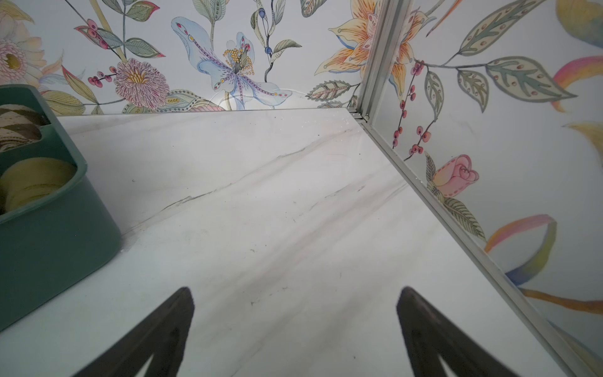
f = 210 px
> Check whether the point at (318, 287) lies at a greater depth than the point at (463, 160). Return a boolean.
False
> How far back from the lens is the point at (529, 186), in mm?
236
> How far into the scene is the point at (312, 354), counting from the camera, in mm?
157
